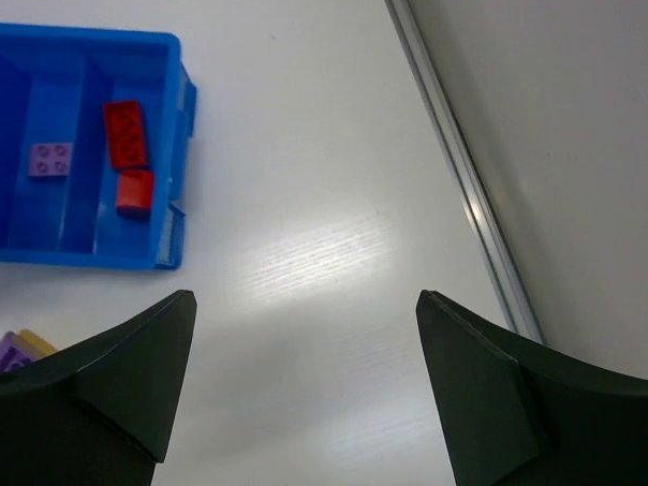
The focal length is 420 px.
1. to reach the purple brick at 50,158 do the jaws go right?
no
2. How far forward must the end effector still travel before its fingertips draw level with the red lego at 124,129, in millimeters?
The remaining forward travel before the fingers are even with the red lego at 124,129 is 254mm.
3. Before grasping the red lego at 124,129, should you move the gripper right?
no
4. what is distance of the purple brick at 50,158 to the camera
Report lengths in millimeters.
The distance between the lens and the purple brick at 50,158 is 392mm.
